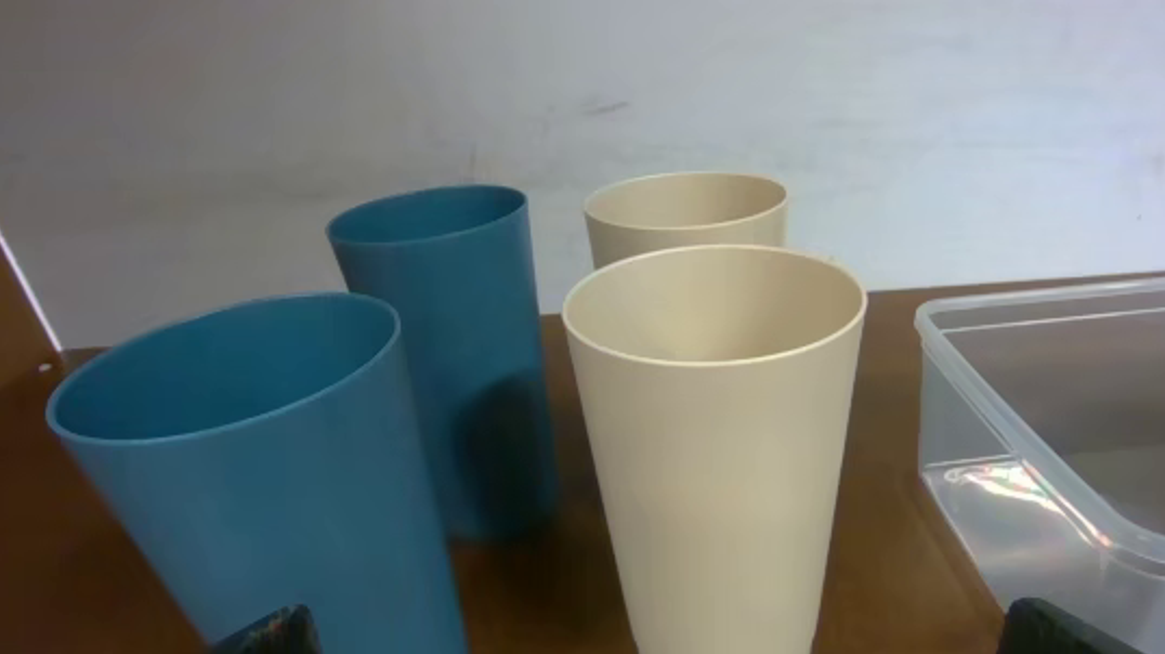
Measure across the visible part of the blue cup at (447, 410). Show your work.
Physical span ~ 17.8 cm
Opposite edges: (424, 192), (461, 536)
Span in the image = sqrt((461 - 424)**2 + (536 - 192)**2) = 346 px
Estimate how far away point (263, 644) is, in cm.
8.1
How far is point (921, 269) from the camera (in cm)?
62.2
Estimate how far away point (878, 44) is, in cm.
52.9
